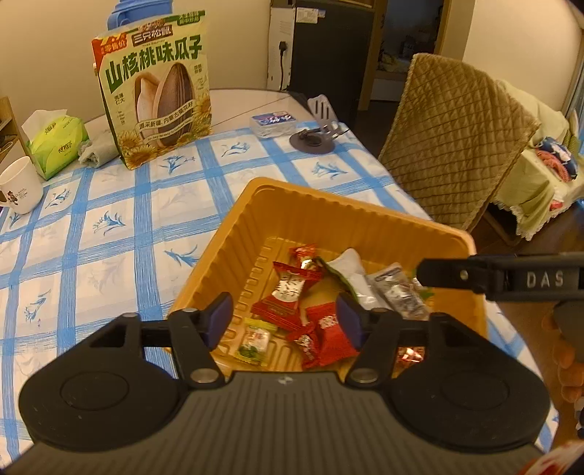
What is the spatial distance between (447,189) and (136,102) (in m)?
0.798

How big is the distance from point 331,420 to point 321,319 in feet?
0.666

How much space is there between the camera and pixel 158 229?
0.331 m

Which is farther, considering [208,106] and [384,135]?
[384,135]

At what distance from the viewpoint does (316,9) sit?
0.640m

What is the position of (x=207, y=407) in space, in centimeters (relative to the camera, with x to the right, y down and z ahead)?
(-1.7, 3.8, 4.8)

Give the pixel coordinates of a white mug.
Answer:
[20,190]

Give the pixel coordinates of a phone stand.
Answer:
(318, 135)

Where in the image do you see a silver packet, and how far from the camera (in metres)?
[398,292], 0.263 metres

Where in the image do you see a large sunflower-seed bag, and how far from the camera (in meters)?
(157, 88), 0.362 meters

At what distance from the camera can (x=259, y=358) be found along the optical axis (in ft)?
0.732

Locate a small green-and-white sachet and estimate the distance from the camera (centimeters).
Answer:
(254,340), 23.4 centimeters

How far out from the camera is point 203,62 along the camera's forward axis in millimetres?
390

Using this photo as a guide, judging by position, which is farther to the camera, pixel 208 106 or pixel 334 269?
pixel 208 106

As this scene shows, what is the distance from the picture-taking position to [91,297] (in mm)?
254

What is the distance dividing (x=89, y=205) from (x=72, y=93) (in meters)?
0.888

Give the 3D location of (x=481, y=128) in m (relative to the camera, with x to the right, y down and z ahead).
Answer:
(0.518, -0.272, 0.543)

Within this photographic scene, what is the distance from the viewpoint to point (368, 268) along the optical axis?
31.1 cm

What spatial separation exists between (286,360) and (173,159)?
14.98 inches

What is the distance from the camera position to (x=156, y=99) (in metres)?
0.374

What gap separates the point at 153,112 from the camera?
1.266 feet

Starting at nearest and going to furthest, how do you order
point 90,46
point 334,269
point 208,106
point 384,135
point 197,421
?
1. point 197,421
2. point 334,269
3. point 208,106
4. point 90,46
5. point 384,135

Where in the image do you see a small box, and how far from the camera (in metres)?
(274, 122), 0.489 metres
